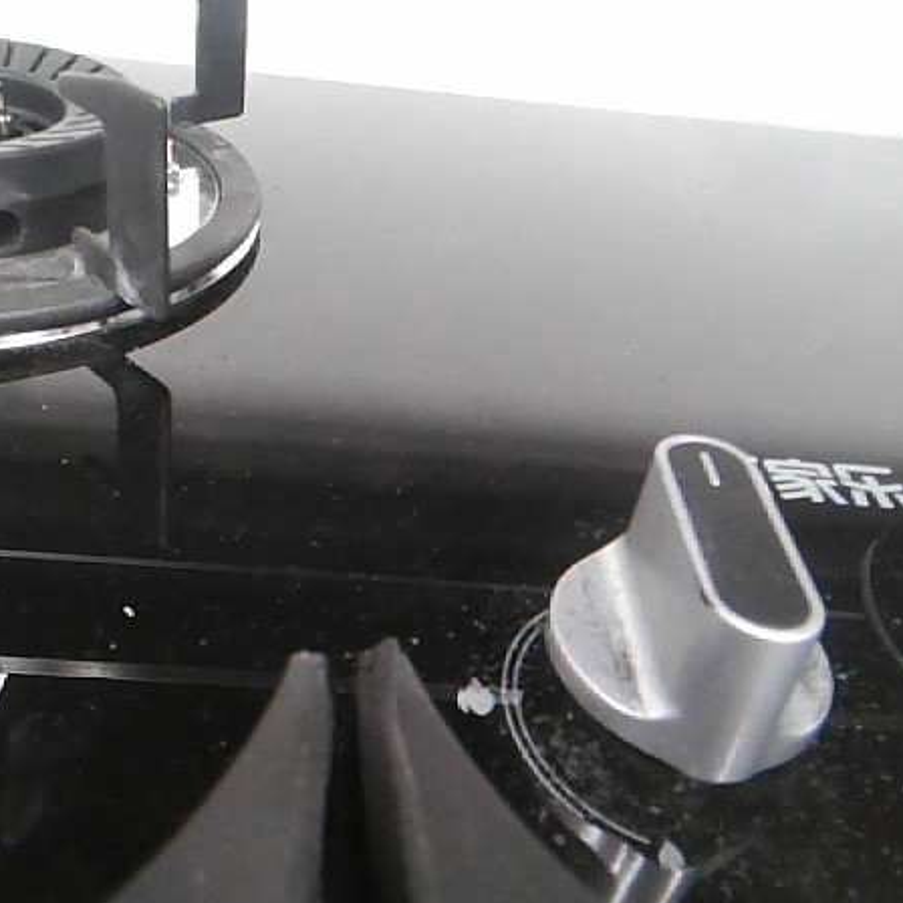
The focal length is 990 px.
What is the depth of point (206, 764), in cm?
14.3
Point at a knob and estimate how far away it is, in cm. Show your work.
Position in the image: (682, 629)
Edge pixels: (627, 740), (783, 525)
Size in the image = sqrt((783 - 627)**2 + (740 - 525)**2) = 266 px
Real size ~ 3.8 cm
Distance = focal length * real size / size in the image = 990 * 3.8 / 266 = 14.1 cm
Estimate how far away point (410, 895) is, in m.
0.063
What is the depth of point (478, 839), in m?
0.066
